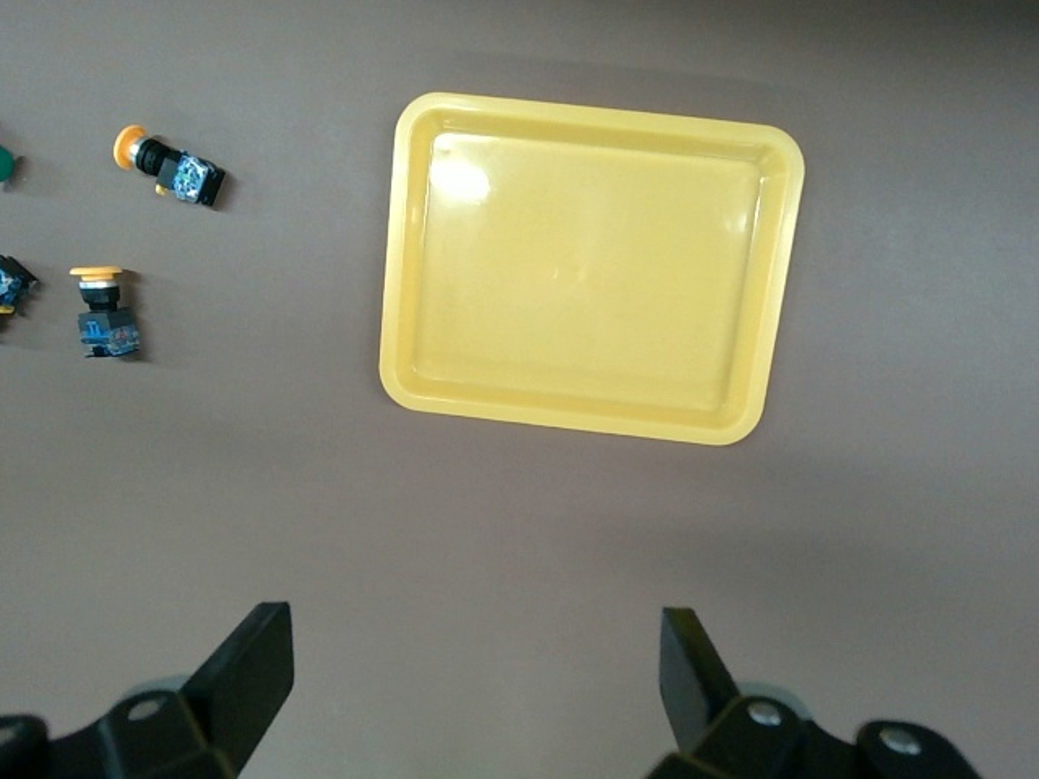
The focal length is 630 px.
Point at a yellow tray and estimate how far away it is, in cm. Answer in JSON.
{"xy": [586, 258], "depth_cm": 55.0}
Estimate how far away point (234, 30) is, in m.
0.531
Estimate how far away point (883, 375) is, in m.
0.553
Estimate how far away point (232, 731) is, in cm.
11.9
